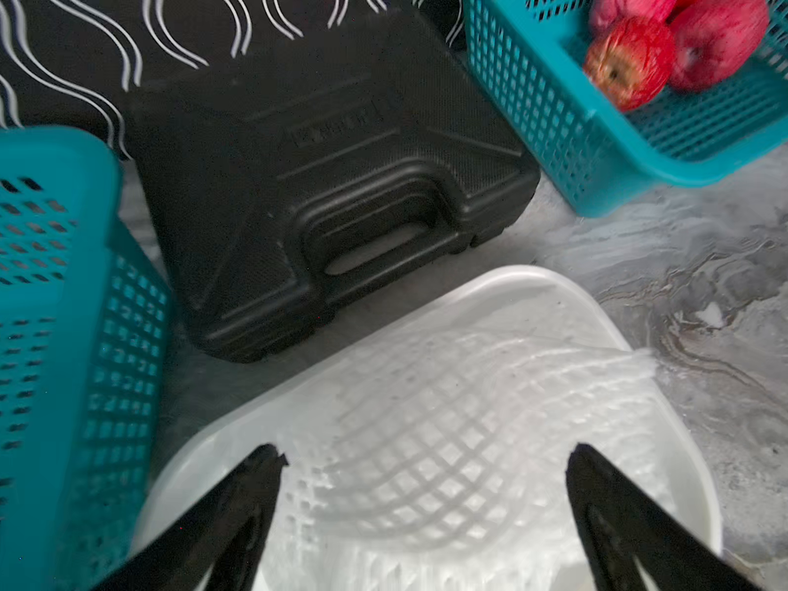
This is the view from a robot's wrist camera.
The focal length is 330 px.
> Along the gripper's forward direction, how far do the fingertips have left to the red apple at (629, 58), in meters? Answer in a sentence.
Along the tool axis, the red apple at (629, 58) sits beyond the tool tip by 0.26 meters.
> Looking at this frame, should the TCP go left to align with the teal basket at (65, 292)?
yes
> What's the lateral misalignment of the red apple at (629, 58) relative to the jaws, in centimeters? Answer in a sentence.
To be in line with the red apple at (629, 58), the fingertips should slide 17 centimeters right.
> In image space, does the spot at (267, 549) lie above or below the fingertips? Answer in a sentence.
In the 2D image, the spot at (267, 549) is below the fingertips.
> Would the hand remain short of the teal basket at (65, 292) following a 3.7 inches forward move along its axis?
no
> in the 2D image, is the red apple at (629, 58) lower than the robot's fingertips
No.
